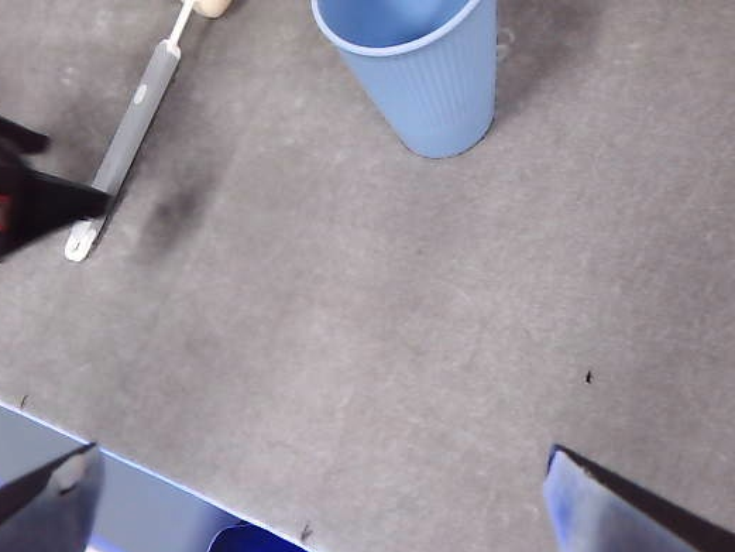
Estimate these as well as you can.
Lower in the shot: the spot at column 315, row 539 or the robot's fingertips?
the spot at column 315, row 539
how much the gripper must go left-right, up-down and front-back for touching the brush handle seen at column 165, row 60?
left 0.114 metres; up 0.091 metres; forward 0.375 metres
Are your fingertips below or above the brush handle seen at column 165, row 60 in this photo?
below
